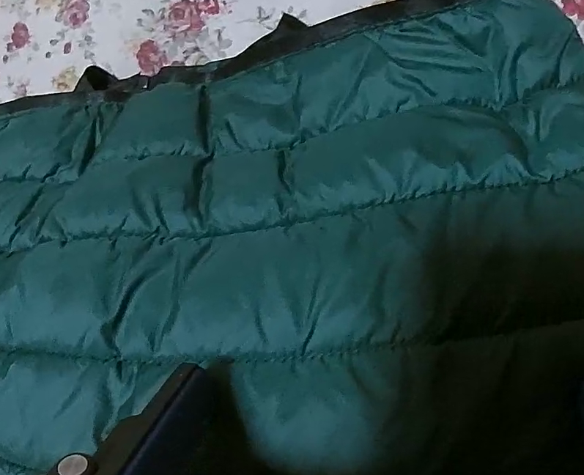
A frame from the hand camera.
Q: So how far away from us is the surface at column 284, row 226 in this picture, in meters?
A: 0.145 m.
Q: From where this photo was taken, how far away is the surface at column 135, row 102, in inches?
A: Roughly 8.3 in.
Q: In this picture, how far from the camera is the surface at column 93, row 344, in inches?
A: Close to 5.6 in.
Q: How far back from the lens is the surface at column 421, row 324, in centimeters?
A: Looks like 11.2 cm.
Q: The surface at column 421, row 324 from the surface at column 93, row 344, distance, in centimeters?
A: ~10.7 cm
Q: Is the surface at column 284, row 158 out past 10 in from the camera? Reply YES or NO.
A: NO
